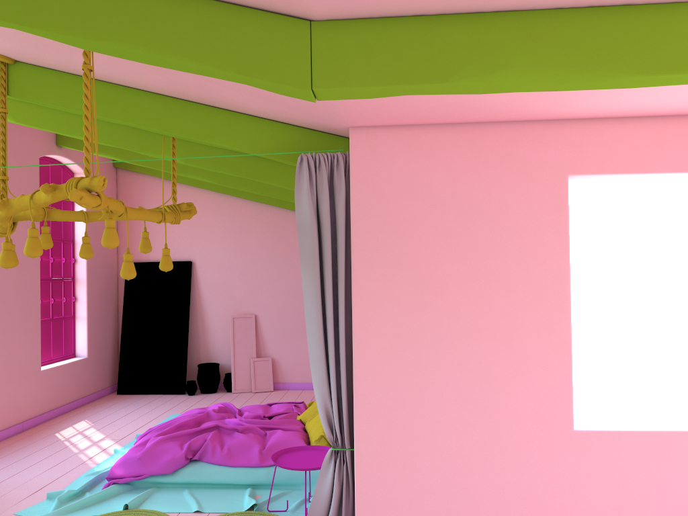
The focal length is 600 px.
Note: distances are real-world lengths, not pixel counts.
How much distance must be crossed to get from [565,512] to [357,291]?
195cm

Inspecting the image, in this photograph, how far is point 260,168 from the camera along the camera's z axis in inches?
252

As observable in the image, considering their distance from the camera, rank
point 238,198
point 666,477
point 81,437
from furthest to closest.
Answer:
1. point 238,198
2. point 81,437
3. point 666,477

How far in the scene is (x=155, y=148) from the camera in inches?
256

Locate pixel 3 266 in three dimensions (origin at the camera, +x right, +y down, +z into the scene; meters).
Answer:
(-2.21, 0.01, 3.87)

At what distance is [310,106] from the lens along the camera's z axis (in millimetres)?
3670

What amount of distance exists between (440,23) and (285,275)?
8.04 metres

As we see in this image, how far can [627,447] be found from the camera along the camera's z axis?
12.5ft

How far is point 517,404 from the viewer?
3861 millimetres

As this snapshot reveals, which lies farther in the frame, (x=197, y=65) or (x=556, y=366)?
(x=556, y=366)

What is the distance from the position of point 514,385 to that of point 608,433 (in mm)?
658

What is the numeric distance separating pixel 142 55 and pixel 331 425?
271 cm

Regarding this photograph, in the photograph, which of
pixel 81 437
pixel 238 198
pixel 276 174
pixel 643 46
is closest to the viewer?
pixel 643 46

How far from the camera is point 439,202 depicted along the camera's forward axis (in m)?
3.92

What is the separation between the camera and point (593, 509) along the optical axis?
12.5 ft

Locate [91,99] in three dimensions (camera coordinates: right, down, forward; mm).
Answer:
(-1452, -948, 3420)

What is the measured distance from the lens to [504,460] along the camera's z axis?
3860 millimetres

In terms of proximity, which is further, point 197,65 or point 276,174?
point 276,174

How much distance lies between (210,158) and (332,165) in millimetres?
2761

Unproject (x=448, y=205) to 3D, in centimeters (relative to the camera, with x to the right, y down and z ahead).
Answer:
(69, -39, 391)

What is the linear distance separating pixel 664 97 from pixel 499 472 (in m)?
2.49

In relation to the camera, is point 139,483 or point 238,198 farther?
point 238,198

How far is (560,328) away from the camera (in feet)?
12.6
